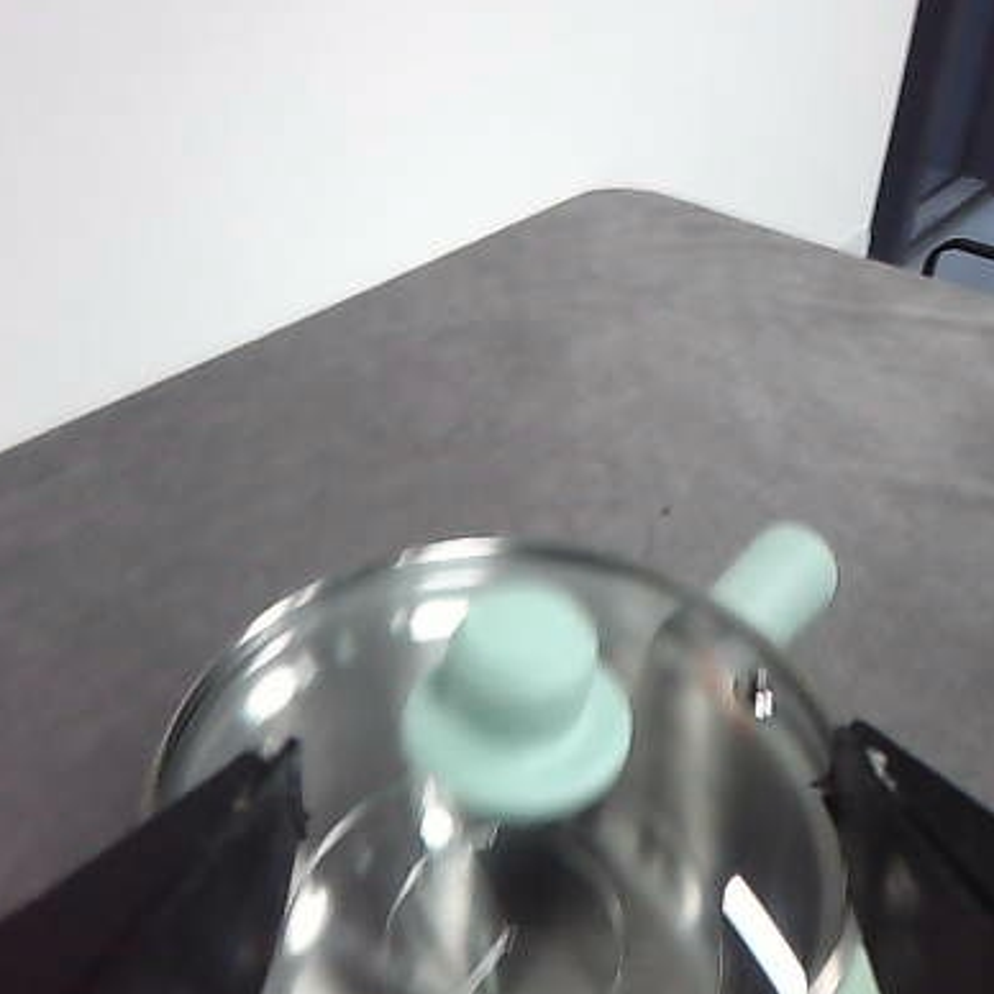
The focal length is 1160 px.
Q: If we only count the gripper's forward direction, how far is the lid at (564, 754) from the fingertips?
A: 10.0 centimetres.
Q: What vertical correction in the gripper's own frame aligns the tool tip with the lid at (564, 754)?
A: Down by 6.5 centimetres.
